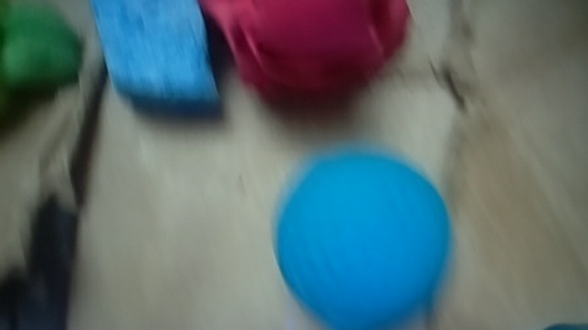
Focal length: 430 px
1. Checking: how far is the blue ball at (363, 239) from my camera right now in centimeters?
8.4cm from the camera.
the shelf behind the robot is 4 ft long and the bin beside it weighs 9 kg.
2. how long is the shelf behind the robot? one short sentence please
the shelf behind the robot is 4 ft long.
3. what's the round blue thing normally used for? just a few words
playing with
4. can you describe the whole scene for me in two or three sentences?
it's a blurry view of a pale, beige-brown surface with some dark cracks or gaps in it. a smooth blue ball sits right of center toward the bottom, with a pinkish-red bundle and a blue block-like thing above it. there's also something green and lumpy in the top left corner.
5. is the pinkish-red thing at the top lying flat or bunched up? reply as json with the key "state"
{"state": "bunched up"}
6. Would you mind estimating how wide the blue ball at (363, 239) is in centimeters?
The blue ball at (363, 239): about 3.7cm.
